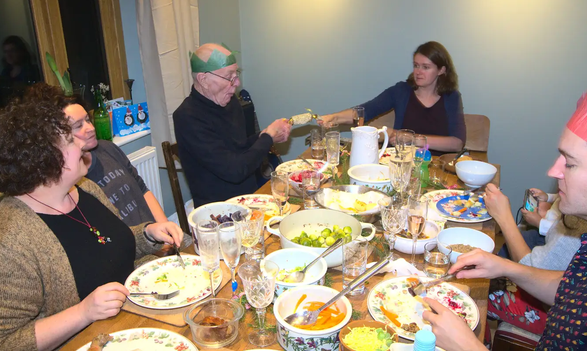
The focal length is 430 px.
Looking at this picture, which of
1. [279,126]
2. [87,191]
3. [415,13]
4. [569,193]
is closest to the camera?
[569,193]

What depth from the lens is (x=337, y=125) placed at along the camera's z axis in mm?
3143

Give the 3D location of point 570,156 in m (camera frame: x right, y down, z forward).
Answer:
(0.71, -0.05, 1.11)

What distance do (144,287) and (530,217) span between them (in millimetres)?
1798

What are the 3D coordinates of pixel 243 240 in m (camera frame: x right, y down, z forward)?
(-0.16, 0.22, 1.44)

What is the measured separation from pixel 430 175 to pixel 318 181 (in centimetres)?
86

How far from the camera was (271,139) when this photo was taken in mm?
2631

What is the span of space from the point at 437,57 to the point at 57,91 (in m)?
2.51

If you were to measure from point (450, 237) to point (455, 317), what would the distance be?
0.63 meters

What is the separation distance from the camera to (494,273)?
1400 mm

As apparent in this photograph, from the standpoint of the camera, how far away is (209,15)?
12.4 feet

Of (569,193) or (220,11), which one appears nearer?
(569,193)

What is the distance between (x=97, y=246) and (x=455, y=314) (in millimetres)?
1190

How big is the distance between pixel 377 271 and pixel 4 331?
3.56ft

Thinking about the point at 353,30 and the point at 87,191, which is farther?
the point at 353,30

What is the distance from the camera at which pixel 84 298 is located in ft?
4.80

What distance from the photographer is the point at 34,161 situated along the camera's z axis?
1.34 metres

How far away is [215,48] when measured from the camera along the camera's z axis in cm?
246

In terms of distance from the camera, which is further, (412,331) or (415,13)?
(415,13)

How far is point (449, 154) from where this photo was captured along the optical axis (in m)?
2.76

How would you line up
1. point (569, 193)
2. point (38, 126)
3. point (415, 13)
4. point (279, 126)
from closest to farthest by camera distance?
point (569, 193), point (38, 126), point (279, 126), point (415, 13)

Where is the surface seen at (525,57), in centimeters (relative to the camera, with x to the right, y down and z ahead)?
(190, -97, 353)

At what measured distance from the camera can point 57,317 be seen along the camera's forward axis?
1.25m
